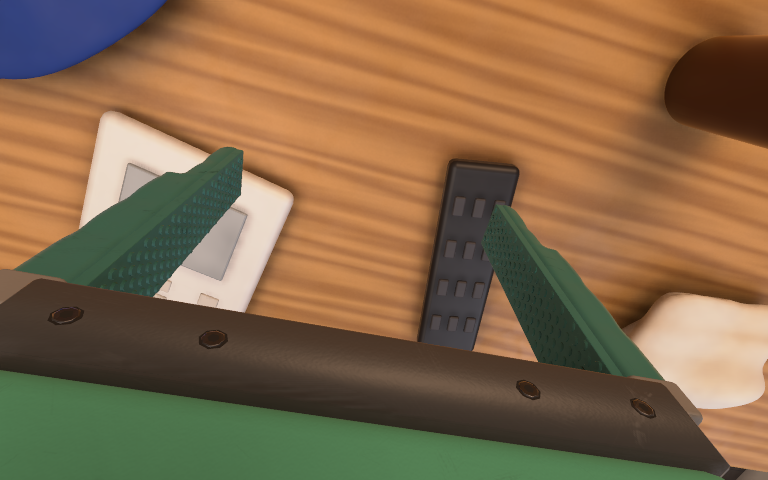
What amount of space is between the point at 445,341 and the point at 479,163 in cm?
18.4

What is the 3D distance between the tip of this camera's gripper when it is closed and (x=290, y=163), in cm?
15.9

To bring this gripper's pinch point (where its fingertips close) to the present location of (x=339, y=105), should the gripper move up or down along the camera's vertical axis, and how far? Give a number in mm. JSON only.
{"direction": "up", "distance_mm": 87}

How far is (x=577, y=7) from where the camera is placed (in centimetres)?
29.2

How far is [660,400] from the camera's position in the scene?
0.082 meters

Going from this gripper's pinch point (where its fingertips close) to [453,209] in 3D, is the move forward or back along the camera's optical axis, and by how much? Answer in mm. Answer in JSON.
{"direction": "forward", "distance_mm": 132}

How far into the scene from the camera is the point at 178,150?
0.319 m

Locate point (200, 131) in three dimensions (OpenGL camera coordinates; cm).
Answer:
(-15.1, 8.9, -32.9)

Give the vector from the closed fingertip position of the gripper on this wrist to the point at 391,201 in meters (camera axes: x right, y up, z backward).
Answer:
(0.014, 0.013, -0.151)

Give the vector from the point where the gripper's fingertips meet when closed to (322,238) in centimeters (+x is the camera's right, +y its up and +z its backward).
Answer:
(-5.0, -2.0, -16.7)

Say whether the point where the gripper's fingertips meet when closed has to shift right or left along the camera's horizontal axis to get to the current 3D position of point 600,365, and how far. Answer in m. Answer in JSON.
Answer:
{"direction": "right", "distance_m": 0.066}

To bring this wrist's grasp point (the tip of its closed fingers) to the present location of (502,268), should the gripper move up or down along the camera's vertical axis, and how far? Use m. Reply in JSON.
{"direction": "down", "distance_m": 0.034}

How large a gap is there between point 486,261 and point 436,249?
48 millimetres

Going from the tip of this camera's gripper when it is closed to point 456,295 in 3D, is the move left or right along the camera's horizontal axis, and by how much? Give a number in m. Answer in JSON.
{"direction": "right", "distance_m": 0.076}

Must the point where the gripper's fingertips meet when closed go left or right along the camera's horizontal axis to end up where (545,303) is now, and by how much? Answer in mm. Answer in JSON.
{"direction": "right", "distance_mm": 64}

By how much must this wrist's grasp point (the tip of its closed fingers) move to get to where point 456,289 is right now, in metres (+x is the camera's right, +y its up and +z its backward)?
(0.075, -0.067, -0.167)

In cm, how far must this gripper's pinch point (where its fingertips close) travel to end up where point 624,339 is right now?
12.9

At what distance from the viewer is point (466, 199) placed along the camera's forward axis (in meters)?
0.338

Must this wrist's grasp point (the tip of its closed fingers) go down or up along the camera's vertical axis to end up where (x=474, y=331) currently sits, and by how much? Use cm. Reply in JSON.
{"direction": "down", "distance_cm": 11.3}

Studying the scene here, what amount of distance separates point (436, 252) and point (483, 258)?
0.139 ft
